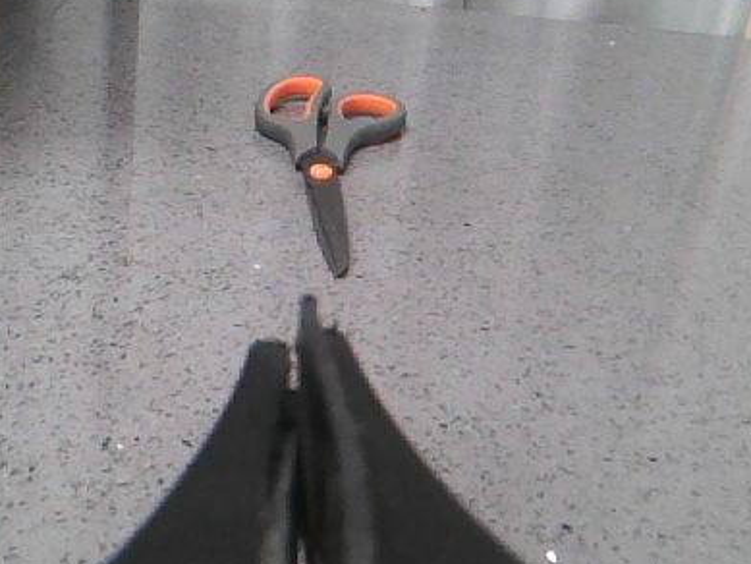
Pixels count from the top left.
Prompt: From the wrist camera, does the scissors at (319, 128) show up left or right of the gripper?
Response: The answer is right.

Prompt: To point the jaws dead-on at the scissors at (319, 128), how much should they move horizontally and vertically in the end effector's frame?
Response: Move 0.5 inches right and 3.5 inches down.

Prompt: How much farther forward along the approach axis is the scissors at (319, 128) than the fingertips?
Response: Close to 14.0 inches.

